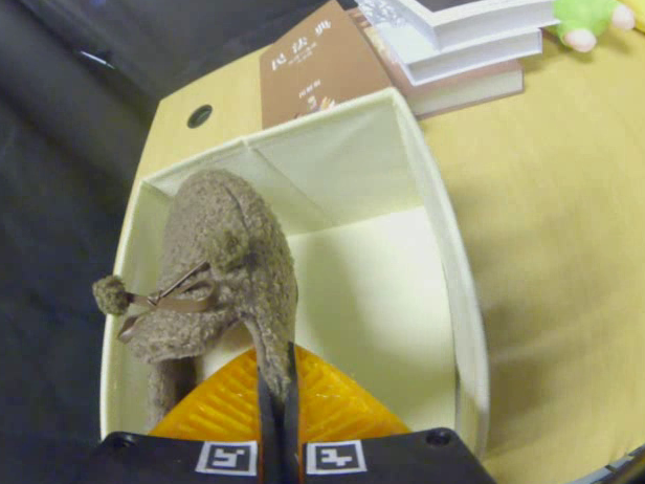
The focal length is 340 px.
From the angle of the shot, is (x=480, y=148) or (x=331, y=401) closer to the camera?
(x=331, y=401)

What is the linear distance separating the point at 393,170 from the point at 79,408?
0.73 m

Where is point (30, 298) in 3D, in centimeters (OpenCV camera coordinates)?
(-53.9, 13.7, 46.8)

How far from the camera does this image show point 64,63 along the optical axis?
1.660 ft

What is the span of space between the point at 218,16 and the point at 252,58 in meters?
0.18

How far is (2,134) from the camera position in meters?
0.42

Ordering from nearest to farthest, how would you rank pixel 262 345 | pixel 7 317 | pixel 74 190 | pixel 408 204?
pixel 262 345 → pixel 408 204 → pixel 7 317 → pixel 74 190

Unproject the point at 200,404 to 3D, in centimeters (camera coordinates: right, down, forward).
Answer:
(-3.8, 6.3, 9.7)

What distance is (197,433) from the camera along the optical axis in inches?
3.19

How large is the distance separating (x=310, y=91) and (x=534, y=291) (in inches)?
12.62

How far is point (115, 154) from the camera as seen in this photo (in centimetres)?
68.1

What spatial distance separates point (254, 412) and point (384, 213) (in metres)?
0.23

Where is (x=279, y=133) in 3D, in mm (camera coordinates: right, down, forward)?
(-23, -69, 181)

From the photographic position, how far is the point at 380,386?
0.828 ft

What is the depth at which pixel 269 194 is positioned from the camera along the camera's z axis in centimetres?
25.0

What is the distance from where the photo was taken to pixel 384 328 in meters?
0.27

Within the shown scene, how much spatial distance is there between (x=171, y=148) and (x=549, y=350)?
2.035ft

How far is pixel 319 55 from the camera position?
0.35 m

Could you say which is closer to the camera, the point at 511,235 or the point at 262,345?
the point at 262,345

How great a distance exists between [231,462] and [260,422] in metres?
0.03

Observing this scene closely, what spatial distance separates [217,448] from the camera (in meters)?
0.07

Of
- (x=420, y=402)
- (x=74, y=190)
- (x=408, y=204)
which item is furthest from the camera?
(x=74, y=190)

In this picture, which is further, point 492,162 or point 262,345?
point 492,162
